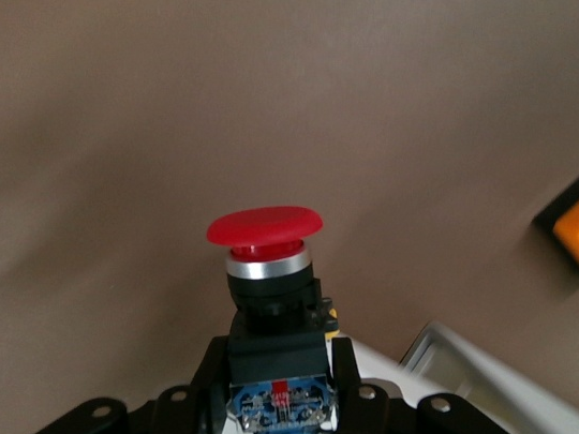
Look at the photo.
What's the camera depth reading for the point at (268, 285) (centimeters)? Number only.
13.5
What's the camera depth reading for the point at (4, 24) (centimeters)? Number only.
34.4
What's the camera depth reading for the point at (271, 419) (centimeters)? Number only.
14.1
